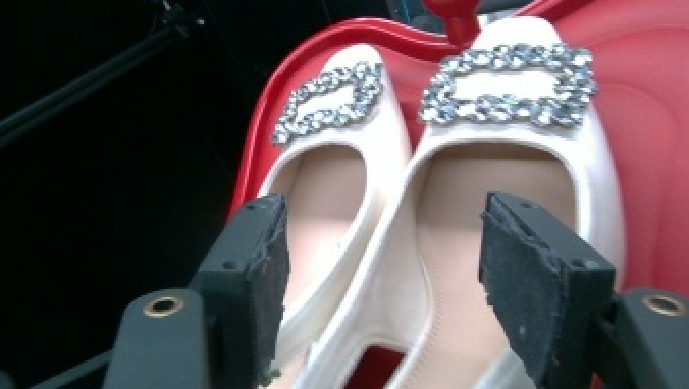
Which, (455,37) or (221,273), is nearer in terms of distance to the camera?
(221,273)

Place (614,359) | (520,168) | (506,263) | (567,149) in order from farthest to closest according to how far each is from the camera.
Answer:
(520,168) → (567,149) → (506,263) → (614,359)

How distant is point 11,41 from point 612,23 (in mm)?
1041

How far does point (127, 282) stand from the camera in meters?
1.122

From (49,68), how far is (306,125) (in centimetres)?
97.2

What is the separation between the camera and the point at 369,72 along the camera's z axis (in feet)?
0.629

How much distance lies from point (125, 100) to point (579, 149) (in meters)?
1.096

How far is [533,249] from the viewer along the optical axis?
0.264 feet

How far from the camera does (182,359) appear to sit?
2.43 inches

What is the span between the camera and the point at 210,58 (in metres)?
1.180

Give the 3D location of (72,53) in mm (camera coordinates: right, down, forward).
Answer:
(-578, -299, 947)

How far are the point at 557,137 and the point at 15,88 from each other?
1.046m

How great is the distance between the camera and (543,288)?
77mm

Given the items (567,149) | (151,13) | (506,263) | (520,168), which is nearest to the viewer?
(506,263)

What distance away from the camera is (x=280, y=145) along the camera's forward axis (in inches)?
7.70

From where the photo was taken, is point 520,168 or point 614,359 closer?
point 614,359

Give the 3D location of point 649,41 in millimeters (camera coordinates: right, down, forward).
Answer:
(123, -61, 177)

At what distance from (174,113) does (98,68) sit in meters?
0.198

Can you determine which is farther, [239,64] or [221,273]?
[239,64]

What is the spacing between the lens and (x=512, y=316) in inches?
3.50

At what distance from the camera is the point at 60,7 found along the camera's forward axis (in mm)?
916

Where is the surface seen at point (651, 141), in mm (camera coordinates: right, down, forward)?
(114, -20, 162)

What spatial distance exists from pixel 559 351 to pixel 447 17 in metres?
0.182
